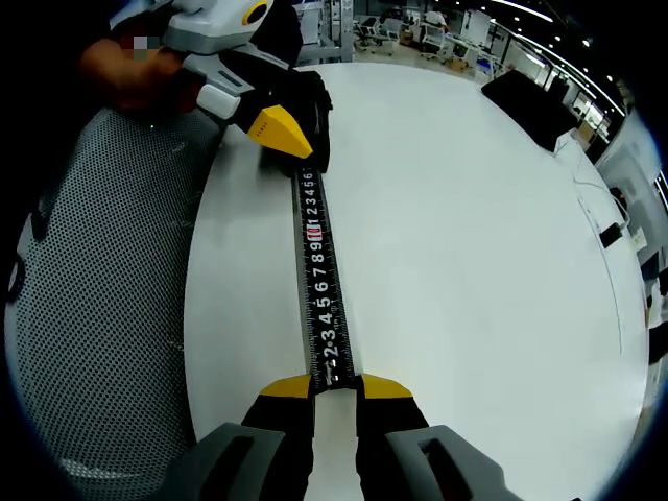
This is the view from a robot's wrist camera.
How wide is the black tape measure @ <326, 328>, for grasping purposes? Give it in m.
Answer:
around 0.022 m
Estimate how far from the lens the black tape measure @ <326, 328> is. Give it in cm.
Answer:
around 11.6 cm
